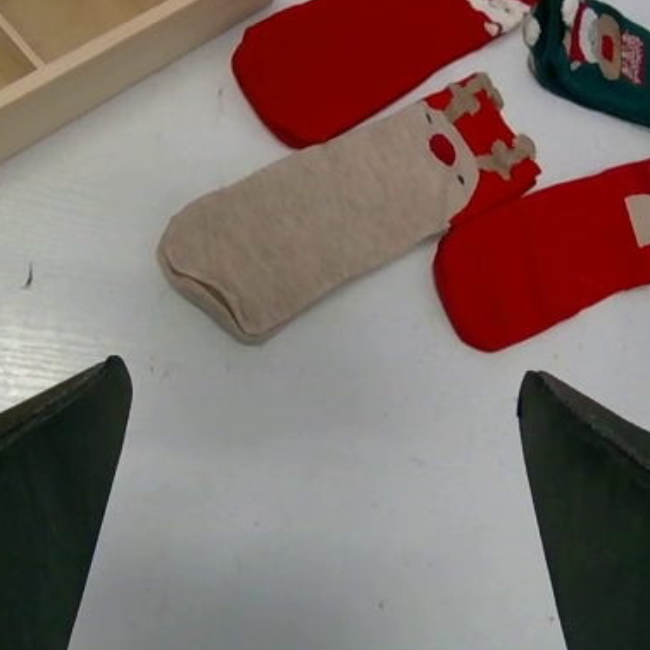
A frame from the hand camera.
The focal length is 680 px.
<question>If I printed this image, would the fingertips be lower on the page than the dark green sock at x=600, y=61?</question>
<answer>Yes.</answer>
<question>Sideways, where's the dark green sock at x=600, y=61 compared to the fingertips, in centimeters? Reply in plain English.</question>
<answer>That's 18.2 cm right.</answer>
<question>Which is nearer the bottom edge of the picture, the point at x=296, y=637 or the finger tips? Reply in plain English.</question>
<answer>The point at x=296, y=637 is nearer the bottom of the picture than the finger tips.</answer>
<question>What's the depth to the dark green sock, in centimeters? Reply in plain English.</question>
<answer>Around 48.6 cm.</answer>
